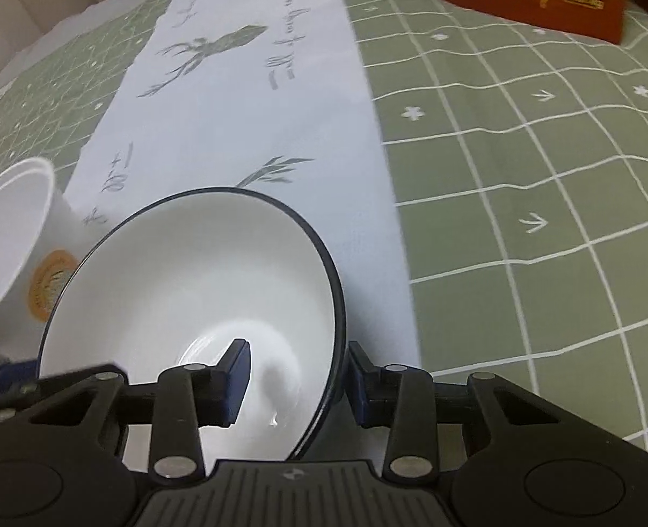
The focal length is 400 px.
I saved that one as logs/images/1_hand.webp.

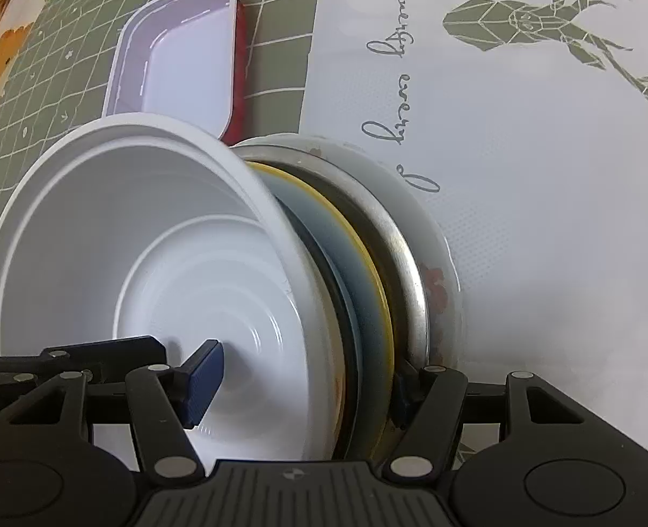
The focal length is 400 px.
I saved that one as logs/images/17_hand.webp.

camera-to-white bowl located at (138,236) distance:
140 millimetres
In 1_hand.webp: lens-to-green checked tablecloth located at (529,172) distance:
210 millimetres
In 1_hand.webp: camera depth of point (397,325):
186 millimetres
